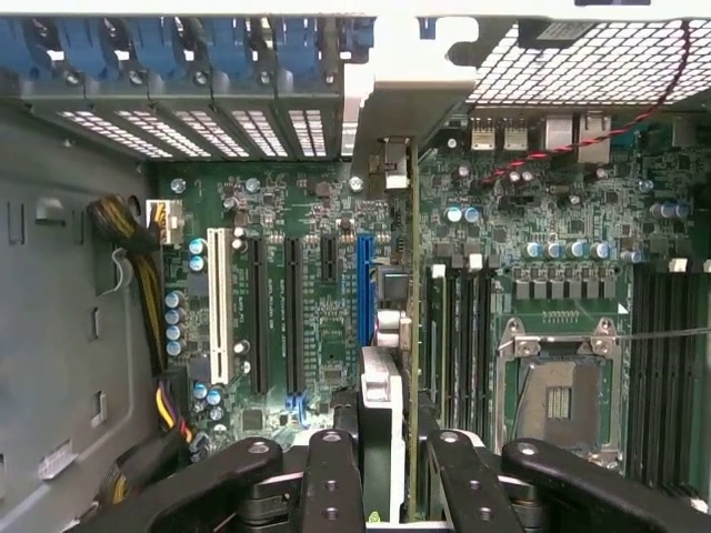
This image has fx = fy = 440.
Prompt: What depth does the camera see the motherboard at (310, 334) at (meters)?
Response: Somewhere near 0.255 m.

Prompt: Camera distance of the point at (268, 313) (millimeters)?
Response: Roughly 253 mm from the viewpoint.

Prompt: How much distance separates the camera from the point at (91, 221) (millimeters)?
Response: 191 mm, roughly.

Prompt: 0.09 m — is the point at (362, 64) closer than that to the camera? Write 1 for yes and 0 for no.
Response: 0

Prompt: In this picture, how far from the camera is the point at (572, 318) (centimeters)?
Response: Roughly 25.9 cm.

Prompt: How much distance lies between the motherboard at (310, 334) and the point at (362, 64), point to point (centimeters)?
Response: 15.7 cm

